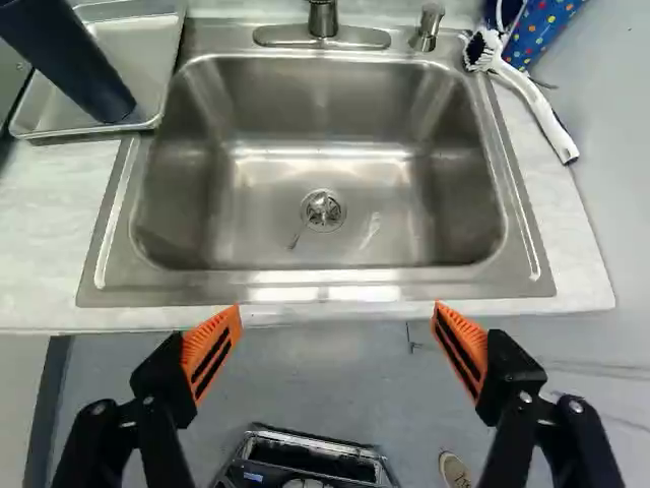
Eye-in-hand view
The picture puts the tall dark-blue cup @ <77, 62> at a depth of 28.4 cm.
Going straight from the point at <589, 31> to the tall dark-blue cup @ <77, 62> covers 73.7 cm.
The real-world distance between the point at <55, 242> and the point at <69, 39> is approximately 25.1 cm.
The point at <55, 242> lies at roughly 31.5 cm from the camera.
The straight-line distance between the point at <438, 468> and the point at <603, 345> is 95.0 cm.
